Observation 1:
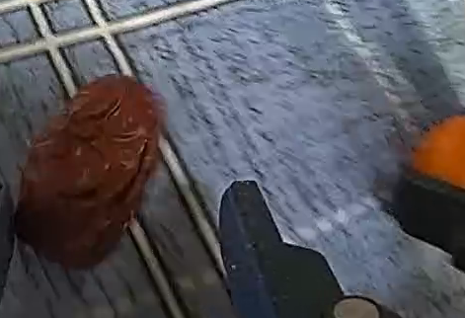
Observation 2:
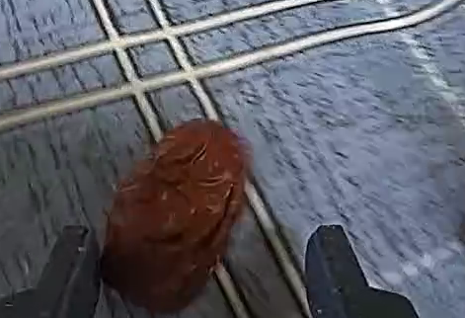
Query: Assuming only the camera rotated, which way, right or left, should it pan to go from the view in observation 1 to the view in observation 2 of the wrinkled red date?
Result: left
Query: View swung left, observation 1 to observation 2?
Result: yes
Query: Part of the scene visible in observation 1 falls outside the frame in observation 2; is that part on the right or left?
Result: right
